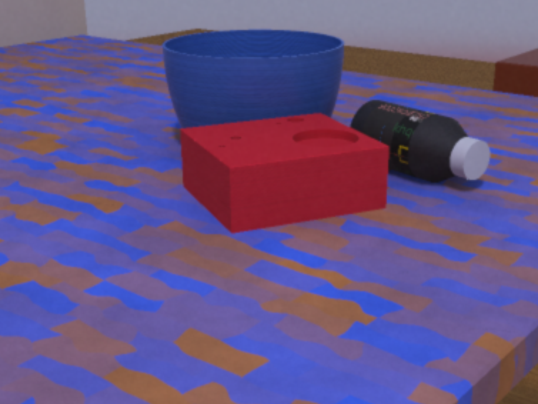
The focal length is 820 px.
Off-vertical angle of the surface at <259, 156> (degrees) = 89
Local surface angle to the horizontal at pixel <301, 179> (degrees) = 90
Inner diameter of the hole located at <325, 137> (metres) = 0.048
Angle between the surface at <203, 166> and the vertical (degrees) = 0
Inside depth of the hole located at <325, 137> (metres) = 0.007
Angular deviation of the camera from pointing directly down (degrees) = 70
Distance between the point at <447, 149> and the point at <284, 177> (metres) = 0.140
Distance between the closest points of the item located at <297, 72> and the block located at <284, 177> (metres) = 0.009
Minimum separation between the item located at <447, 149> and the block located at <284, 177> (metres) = 0.024
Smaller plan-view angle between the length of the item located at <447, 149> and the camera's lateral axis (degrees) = 53
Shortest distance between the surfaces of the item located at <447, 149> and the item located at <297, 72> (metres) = 0.029
